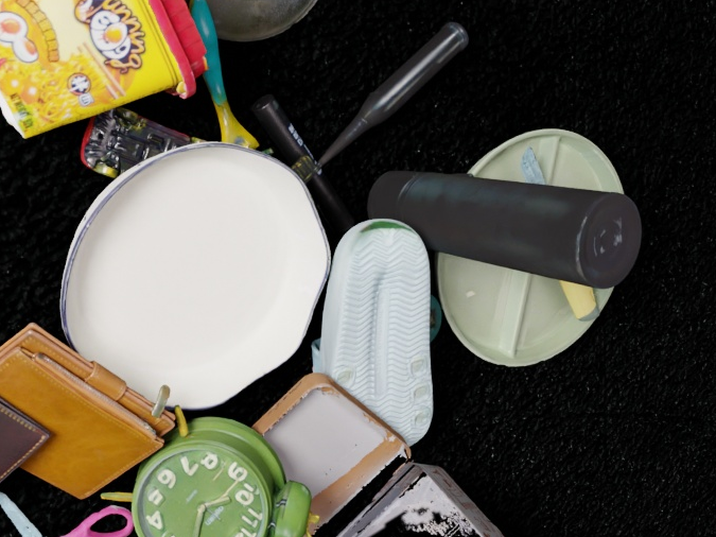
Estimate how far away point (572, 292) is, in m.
0.91
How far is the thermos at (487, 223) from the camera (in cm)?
76.6
